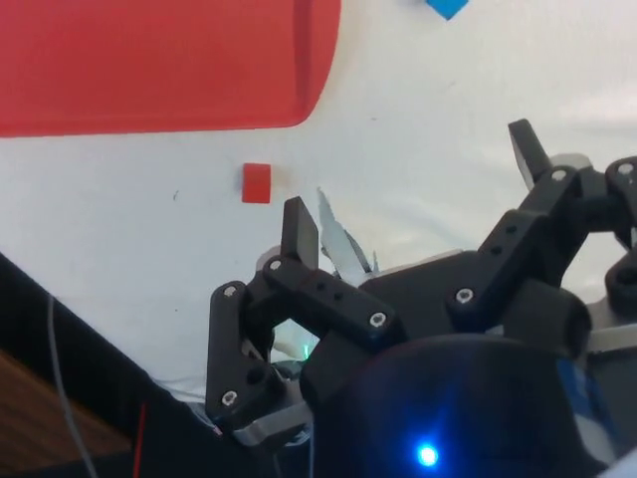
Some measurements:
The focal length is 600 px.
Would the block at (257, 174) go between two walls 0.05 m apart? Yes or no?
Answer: yes
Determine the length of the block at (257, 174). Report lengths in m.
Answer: approx. 0.04 m
